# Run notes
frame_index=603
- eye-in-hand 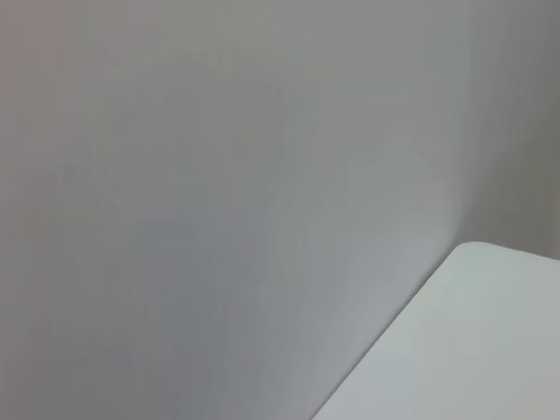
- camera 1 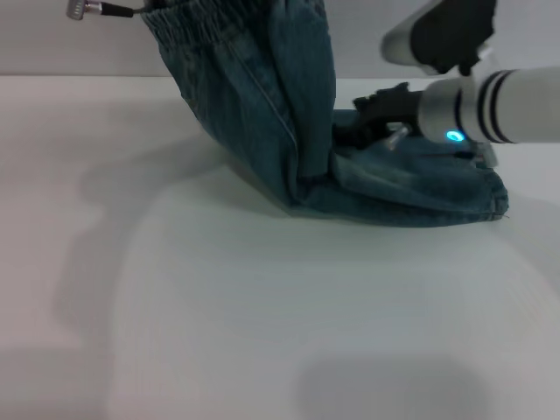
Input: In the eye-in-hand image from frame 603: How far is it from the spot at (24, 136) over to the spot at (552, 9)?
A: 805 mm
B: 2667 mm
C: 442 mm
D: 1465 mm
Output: A
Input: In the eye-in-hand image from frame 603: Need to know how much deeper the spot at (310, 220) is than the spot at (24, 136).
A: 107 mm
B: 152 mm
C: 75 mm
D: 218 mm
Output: D
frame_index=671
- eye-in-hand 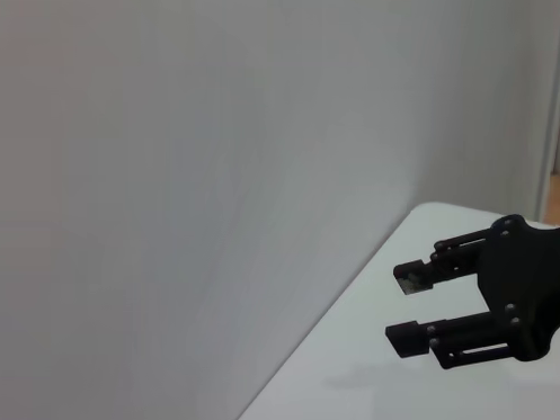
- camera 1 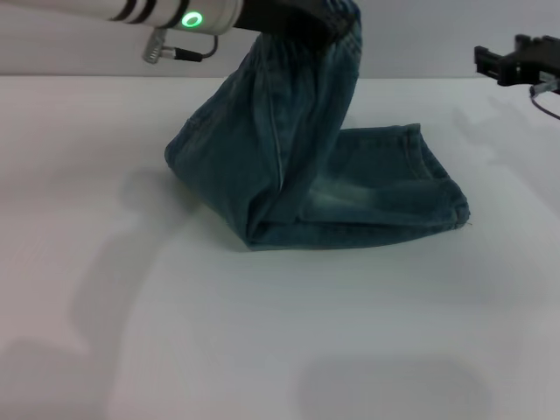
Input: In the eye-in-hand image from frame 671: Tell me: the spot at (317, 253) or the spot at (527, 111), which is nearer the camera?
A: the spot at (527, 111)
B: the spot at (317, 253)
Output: B
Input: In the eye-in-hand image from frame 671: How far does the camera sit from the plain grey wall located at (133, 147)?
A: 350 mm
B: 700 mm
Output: A
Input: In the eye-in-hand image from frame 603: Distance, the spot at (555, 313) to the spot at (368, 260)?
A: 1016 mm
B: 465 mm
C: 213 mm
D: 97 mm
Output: C
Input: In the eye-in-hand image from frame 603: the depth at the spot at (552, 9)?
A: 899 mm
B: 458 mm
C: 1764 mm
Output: A
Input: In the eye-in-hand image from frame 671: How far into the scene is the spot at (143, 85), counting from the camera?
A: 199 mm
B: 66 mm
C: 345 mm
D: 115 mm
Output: C
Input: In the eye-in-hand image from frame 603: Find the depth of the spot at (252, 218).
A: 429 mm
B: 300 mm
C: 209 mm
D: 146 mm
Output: A
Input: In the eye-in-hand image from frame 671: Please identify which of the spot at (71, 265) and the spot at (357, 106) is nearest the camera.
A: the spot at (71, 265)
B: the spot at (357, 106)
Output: A
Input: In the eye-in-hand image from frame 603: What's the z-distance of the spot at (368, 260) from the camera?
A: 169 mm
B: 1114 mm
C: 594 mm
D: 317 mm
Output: C
